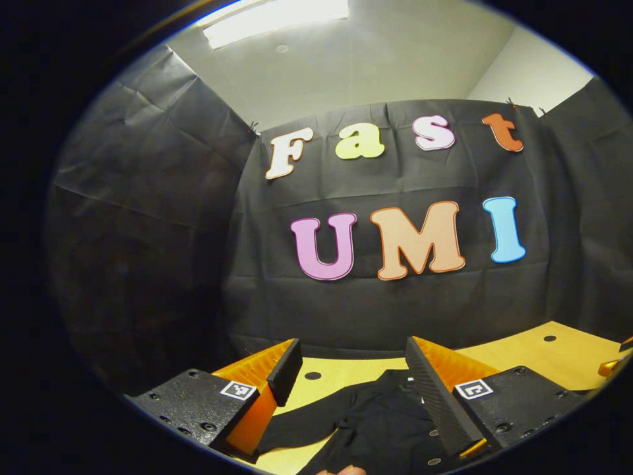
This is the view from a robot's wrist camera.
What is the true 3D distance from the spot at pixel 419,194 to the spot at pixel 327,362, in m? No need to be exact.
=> Approx. 0.77 m
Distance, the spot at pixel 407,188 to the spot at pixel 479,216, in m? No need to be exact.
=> Approx. 0.31 m
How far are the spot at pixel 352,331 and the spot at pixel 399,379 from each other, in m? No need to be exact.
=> Approx. 0.34 m
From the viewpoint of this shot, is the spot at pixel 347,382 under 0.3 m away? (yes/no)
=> No
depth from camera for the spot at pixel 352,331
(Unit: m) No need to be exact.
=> Approx. 0.74 m
